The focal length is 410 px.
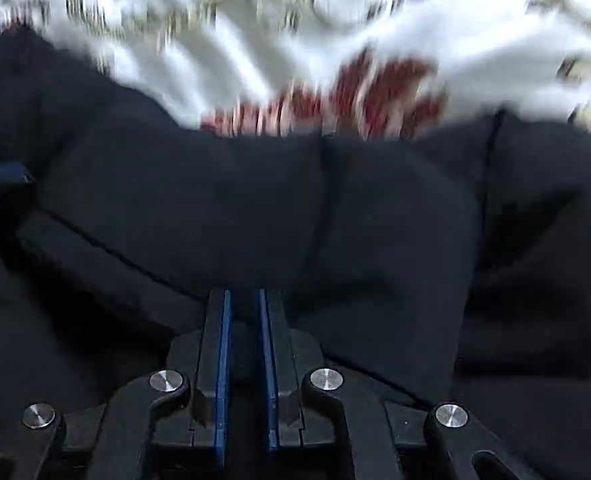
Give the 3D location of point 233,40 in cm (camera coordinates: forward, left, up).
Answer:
(23.6, 3.7, 12.5)

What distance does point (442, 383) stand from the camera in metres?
0.104

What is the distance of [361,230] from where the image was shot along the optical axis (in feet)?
0.418

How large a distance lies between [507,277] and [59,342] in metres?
0.156

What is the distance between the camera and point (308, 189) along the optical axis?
141mm

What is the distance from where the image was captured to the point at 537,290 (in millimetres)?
114

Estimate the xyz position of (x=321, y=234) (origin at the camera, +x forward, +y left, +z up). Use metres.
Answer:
(0.133, -0.008, 0.002)

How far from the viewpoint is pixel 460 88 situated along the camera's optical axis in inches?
7.32

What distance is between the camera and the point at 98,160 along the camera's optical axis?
0.468 feet

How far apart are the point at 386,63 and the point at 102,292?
0.619 ft

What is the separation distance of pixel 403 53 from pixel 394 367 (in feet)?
0.581

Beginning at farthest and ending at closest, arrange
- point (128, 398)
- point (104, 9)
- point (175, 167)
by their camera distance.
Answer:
point (104, 9)
point (175, 167)
point (128, 398)

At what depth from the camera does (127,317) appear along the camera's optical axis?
124 millimetres

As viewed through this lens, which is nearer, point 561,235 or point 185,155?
point 561,235

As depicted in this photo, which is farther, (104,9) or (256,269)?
(104,9)

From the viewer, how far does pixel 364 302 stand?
0.378 ft

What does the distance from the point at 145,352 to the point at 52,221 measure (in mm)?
60

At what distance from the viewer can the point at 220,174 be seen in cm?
14.0

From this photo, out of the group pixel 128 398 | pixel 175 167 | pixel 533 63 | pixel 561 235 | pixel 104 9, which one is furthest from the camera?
pixel 104 9

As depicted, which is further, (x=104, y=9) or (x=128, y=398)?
(x=104, y=9)

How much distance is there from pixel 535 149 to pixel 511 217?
0.094 ft

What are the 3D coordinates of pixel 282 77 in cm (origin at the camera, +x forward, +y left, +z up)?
(24.1, 0.6, 10.0)

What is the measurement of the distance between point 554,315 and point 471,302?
1.16 inches
